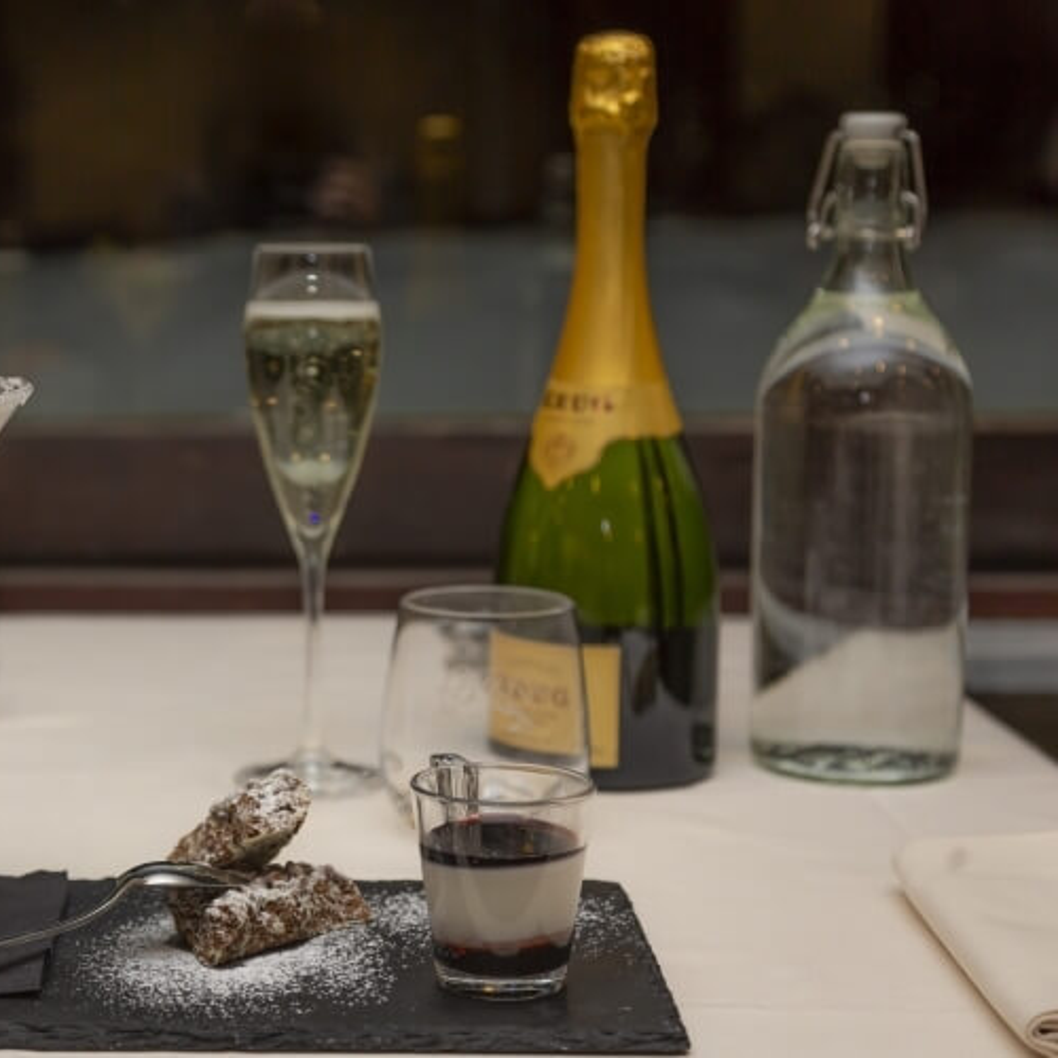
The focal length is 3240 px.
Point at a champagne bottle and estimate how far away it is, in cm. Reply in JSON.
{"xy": [618, 464], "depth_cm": 134.0}
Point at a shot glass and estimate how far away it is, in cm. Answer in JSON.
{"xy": [502, 872], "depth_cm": 103.3}
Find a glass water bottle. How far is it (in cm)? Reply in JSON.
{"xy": [860, 494], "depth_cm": 132.2}
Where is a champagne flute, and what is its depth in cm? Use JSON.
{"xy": [314, 434], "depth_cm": 130.5}
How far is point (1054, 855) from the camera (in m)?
1.131
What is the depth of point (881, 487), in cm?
132.1
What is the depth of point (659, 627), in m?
1.320
